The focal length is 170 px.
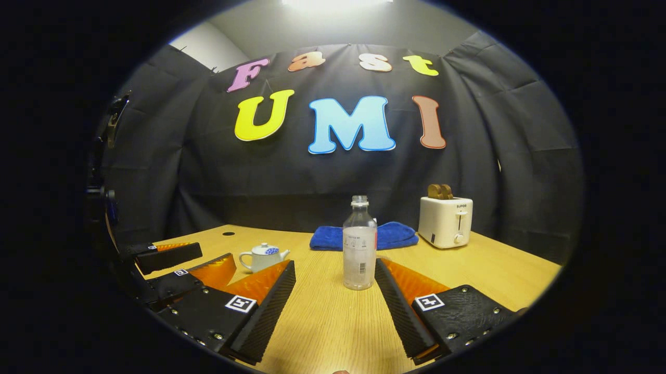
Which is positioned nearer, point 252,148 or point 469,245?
point 469,245

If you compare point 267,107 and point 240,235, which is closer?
point 240,235

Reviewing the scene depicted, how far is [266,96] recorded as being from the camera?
66.6 centimetres

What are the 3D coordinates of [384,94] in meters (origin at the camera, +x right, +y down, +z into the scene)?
(0.240, -0.522, 0.635)

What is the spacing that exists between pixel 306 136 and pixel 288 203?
0.320 meters

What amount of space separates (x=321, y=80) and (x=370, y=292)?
955 mm

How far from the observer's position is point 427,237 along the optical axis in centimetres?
47.3

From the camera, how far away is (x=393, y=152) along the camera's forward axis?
0.622 metres

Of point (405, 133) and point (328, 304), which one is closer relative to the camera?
point (328, 304)

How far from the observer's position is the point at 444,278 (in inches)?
9.69

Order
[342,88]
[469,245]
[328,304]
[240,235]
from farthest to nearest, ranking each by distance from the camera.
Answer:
[342,88] > [240,235] > [469,245] > [328,304]

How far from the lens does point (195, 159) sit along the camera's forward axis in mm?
614

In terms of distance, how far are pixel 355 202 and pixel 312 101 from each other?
2.103 ft

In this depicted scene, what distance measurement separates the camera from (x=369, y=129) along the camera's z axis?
0.629 m

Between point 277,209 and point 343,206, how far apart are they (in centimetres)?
27.5

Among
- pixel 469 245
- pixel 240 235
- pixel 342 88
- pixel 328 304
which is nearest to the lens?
pixel 328 304

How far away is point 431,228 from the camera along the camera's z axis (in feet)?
1.477

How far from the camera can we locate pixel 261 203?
2.187 feet

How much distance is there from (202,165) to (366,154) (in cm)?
79.9

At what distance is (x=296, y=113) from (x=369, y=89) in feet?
1.235

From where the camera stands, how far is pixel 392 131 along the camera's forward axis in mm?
625

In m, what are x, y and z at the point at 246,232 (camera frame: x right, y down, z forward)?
(-0.374, 0.201, 0.622)

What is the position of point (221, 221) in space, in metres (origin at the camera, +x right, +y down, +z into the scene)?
(-0.552, 0.166, 0.664)
